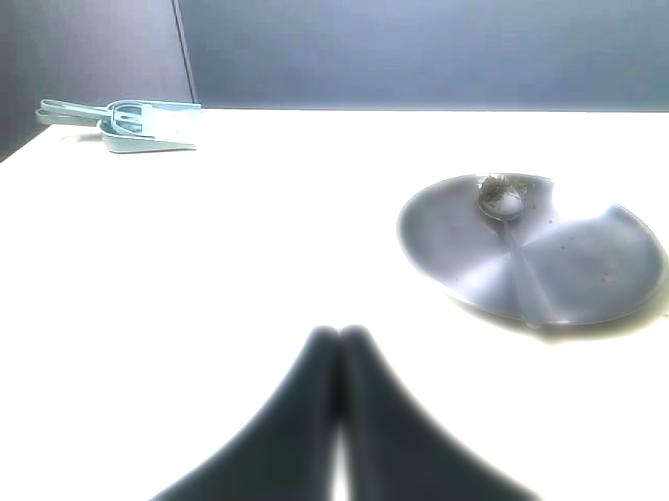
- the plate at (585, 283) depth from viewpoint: 0.383 m
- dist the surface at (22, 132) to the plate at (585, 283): 1.079 m
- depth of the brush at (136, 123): 0.615 m
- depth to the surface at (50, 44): 0.968 m
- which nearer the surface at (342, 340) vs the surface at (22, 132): the surface at (342, 340)
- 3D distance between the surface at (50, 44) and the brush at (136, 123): 0.507 m
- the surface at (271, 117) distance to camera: 0.672 m
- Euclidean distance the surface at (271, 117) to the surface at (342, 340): 0.596 m
